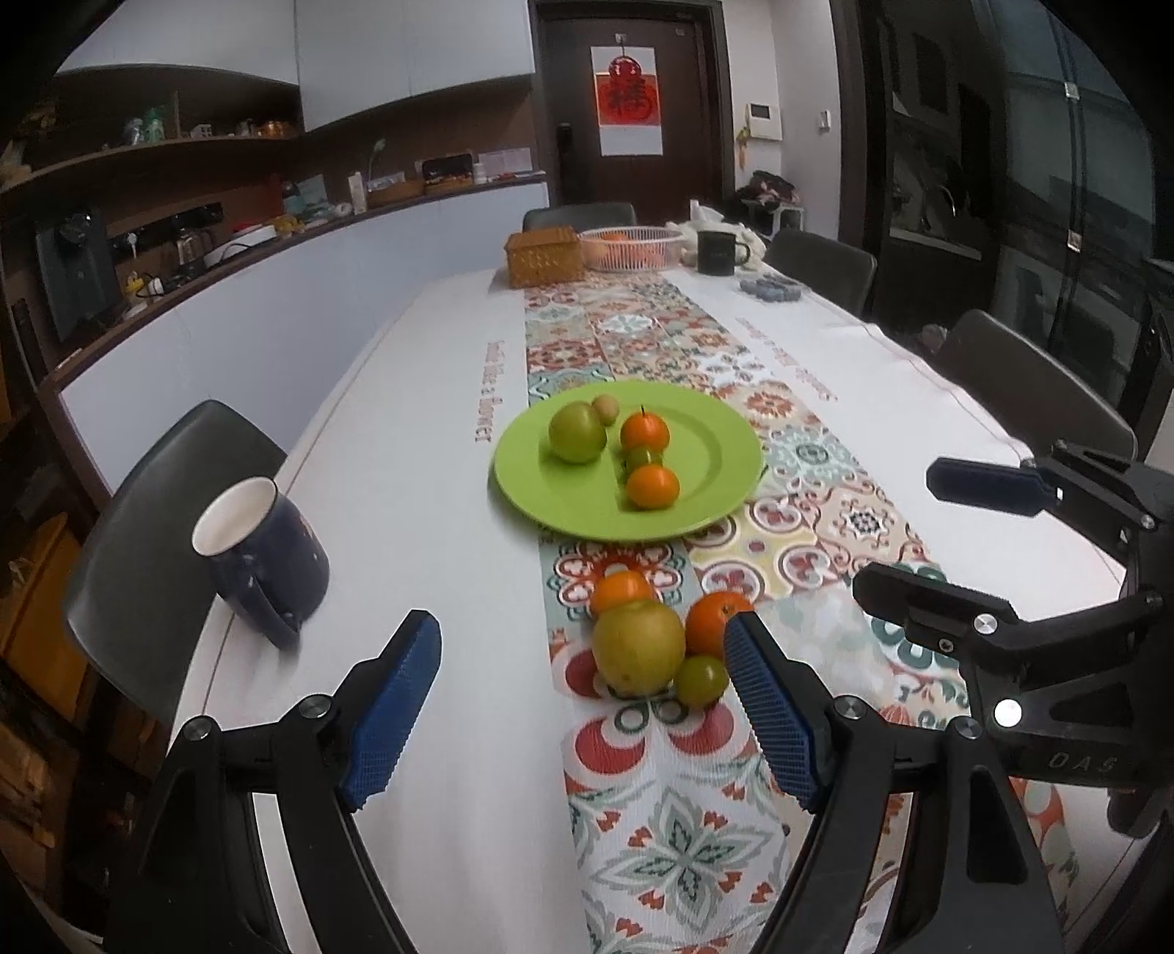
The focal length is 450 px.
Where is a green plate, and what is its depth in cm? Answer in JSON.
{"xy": [715, 455], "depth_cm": 36.5}
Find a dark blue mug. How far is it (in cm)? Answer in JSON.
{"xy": [271, 568], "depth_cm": 24.1}
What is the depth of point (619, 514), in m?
0.326
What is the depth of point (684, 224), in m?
0.968
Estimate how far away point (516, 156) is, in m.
1.645
